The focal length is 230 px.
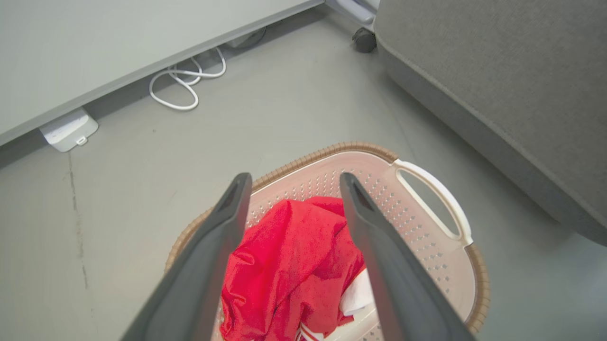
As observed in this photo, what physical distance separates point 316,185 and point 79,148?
52.9 centimetres

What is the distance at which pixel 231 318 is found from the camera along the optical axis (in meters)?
0.27

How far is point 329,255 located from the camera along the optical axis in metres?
0.28

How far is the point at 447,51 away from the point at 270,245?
384 millimetres

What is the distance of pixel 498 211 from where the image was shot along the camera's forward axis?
406 mm

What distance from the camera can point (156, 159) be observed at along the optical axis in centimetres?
46.3

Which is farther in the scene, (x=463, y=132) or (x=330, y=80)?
(x=330, y=80)

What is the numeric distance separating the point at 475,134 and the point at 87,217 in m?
0.70

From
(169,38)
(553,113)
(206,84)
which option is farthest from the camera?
(206,84)

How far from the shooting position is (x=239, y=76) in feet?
1.88

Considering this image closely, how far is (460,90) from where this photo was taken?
35.5cm

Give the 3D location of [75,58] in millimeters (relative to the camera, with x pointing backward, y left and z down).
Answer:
(-395, 417, -194)

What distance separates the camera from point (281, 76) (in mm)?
574

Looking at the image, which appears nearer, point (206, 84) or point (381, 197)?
point (381, 197)

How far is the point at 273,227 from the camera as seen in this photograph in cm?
30.7

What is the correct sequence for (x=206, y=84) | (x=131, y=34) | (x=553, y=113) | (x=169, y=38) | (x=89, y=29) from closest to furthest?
1. (x=553, y=113)
2. (x=89, y=29)
3. (x=131, y=34)
4. (x=169, y=38)
5. (x=206, y=84)

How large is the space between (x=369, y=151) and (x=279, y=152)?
22.3 centimetres

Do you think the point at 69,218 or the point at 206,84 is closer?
the point at 69,218

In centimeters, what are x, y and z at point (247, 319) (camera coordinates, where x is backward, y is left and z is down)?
(-26.7, 6.7, 18.3)

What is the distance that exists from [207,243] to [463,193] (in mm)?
481

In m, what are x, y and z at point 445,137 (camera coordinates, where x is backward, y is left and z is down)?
(-0.482, -0.297, -0.057)

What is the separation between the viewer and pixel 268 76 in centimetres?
57.5

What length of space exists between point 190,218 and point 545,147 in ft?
1.78
